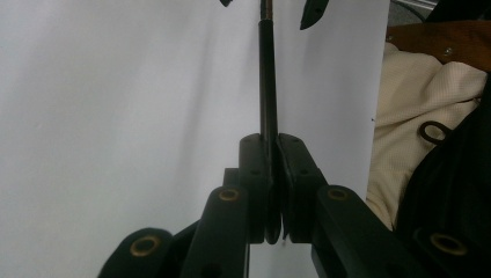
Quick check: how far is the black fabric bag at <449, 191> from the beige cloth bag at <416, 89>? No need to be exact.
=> approx. 12 cm
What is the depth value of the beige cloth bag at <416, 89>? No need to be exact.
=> approx. 28 cm
